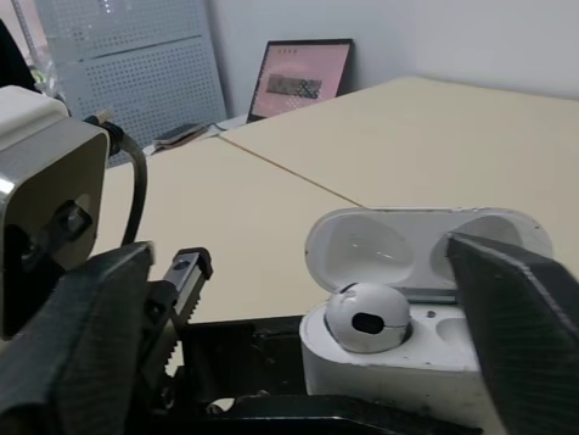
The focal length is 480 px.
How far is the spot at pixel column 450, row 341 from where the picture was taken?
10.1 centimetres from the camera.
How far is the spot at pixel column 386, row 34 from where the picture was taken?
86.3 centimetres from the camera.
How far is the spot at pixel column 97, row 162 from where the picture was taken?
12.1 centimetres from the camera.
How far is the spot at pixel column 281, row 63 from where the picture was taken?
100.7 centimetres from the camera.
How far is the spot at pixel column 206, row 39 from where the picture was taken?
120.9 centimetres from the camera.
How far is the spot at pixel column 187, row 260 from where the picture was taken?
16.8 centimetres from the camera.
